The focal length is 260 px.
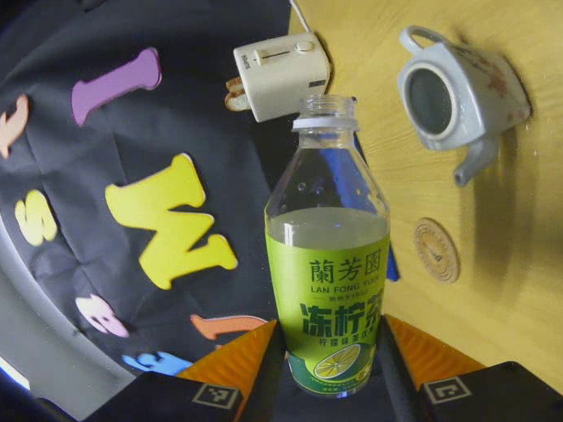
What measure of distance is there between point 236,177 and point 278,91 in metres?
0.285

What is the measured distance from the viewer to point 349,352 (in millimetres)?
108

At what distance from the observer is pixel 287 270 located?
0.105 m

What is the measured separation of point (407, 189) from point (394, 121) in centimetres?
10.1

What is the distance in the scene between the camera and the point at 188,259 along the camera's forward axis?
653 mm

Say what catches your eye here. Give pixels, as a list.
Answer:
- open teapot (459, 99)
- uncapped water bottle (327, 273)

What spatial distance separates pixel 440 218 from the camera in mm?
251

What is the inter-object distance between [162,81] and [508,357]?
905 mm

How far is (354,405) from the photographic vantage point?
24.73 inches

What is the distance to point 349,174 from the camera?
102 mm

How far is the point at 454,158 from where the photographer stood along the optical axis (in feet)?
0.631

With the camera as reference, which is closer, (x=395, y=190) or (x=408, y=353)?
(x=408, y=353)

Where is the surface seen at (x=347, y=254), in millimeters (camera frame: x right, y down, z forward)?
(25, 19, 94)

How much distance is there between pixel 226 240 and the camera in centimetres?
64.4

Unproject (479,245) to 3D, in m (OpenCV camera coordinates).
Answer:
(0.187, 0.038, 0.191)

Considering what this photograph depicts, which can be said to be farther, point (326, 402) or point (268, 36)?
point (326, 402)

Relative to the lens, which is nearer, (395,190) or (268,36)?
(395,190)

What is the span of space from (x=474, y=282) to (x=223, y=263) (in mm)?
572
